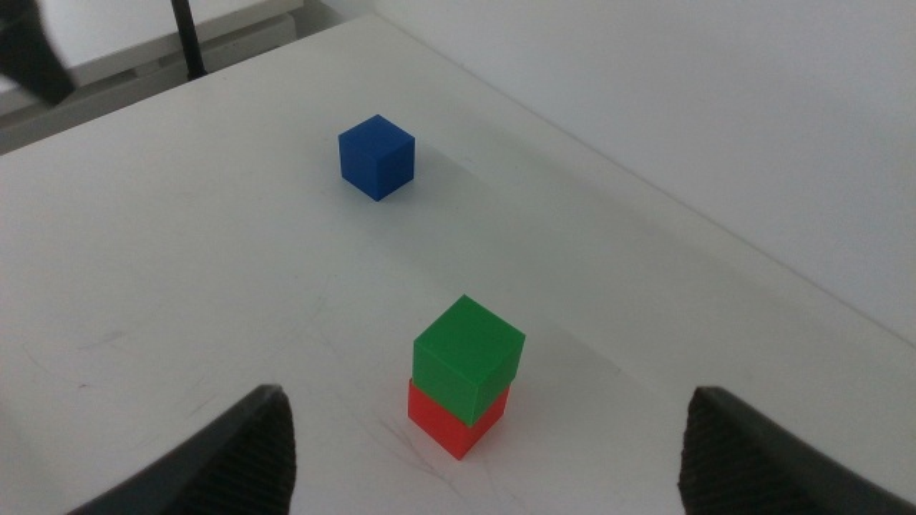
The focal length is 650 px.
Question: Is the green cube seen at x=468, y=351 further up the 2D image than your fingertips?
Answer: Yes.

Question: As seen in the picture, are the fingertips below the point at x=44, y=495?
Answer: No.

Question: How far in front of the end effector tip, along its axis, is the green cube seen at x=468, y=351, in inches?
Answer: About 9 in.

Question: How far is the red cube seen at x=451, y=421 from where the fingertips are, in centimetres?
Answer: About 31 cm straight-line.

